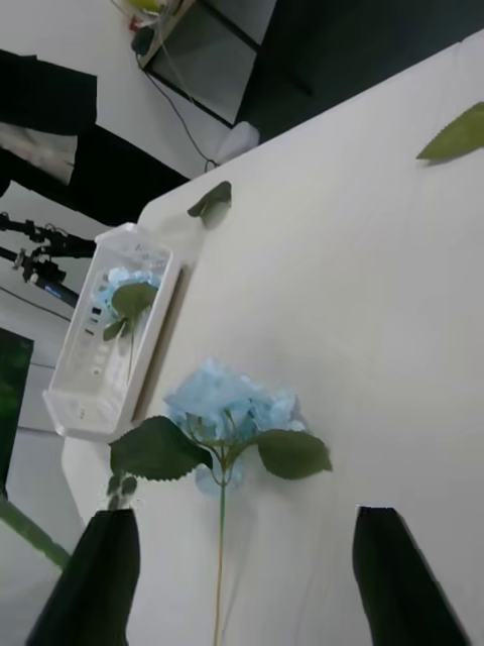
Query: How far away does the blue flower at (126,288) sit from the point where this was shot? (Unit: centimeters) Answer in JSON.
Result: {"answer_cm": 69.5}
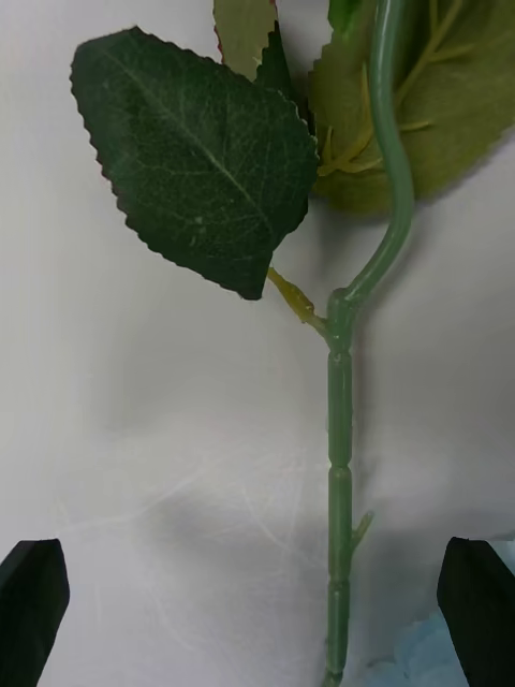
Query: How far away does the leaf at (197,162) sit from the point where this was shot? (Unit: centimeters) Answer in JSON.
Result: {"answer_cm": 6.6}
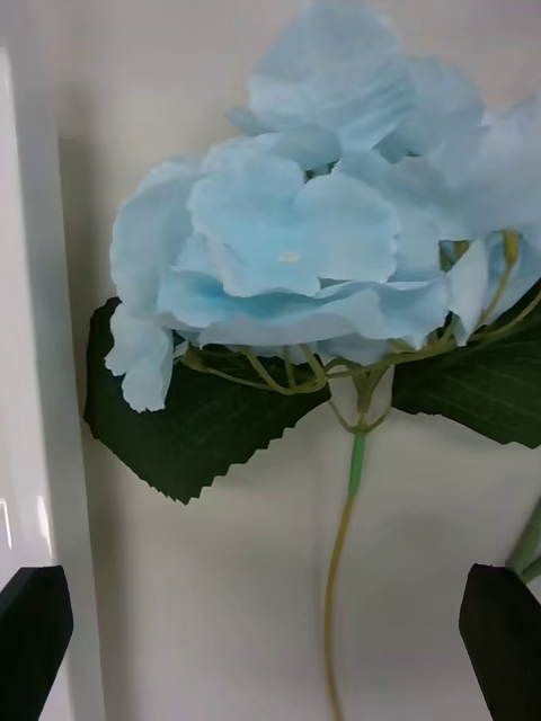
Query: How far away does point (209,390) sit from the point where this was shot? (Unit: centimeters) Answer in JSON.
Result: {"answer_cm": 16.0}
